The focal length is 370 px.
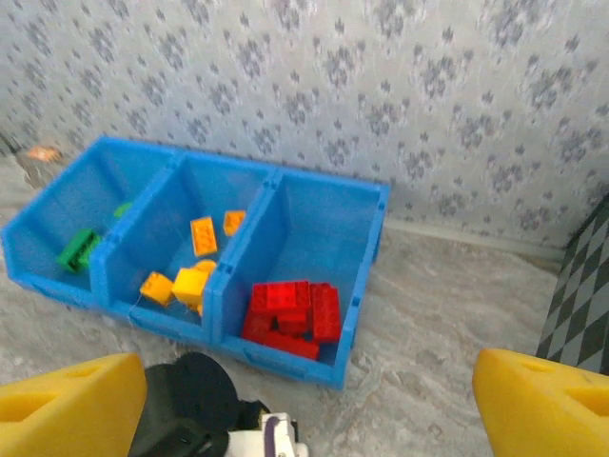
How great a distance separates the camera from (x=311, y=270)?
1.740ft

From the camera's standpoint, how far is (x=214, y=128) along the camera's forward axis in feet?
1.915

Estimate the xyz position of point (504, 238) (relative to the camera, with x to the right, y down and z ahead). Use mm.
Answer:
(303, 15, 562)

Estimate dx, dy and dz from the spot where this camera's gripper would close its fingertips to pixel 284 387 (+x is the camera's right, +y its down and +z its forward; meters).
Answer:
(-0.027, 0.151, 0.341)

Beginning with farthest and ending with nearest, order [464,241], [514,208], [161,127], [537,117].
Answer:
[161,127] → [464,241] → [514,208] → [537,117]

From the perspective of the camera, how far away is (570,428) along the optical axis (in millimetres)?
61

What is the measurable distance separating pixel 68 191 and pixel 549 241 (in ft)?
2.339

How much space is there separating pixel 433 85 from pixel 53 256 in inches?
22.29

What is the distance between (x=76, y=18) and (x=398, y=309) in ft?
1.940

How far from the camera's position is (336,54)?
438 mm

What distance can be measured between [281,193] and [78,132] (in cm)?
45.9

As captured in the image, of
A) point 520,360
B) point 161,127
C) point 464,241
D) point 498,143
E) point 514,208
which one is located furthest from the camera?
point 161,127

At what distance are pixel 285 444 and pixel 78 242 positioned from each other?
442 millimetres

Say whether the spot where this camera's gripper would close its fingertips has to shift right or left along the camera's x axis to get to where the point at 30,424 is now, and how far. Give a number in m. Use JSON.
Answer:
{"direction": "left", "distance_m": 0.046}

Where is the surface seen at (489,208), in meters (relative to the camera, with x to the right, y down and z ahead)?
(0.267, -0.029, 0.538)

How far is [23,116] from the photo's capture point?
71.3 centimetres

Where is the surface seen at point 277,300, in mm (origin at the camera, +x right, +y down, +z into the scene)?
(-32, 79, 413)

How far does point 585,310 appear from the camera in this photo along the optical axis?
34.9 cm

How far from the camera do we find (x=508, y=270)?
20.25 inches

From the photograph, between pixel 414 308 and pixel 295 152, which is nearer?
pixel 414 308

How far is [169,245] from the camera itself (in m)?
0.547

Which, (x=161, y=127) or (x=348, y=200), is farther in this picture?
(x=161, y=127)

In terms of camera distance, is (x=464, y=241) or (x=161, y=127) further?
(x=161, y=127)

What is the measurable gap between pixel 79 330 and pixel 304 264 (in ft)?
1.040

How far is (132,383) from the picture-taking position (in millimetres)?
89

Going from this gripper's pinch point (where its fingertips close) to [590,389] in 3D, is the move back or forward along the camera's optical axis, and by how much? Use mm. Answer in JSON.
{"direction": "back", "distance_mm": 23}

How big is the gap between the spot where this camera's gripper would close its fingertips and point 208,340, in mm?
352
